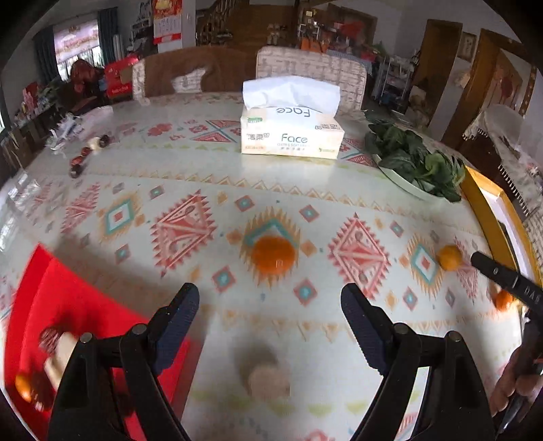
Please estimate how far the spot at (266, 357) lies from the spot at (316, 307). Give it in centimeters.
Just about 5.7 cm.

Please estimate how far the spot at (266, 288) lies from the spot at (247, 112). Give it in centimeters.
Just about 21.1 cm.

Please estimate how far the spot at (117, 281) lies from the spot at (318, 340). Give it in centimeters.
Just about 18.5 cm.

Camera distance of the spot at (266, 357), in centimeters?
It's 13.3 cm away.

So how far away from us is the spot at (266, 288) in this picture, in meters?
It's about 0.166 m away.

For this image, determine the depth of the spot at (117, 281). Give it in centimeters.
15.3 cm.

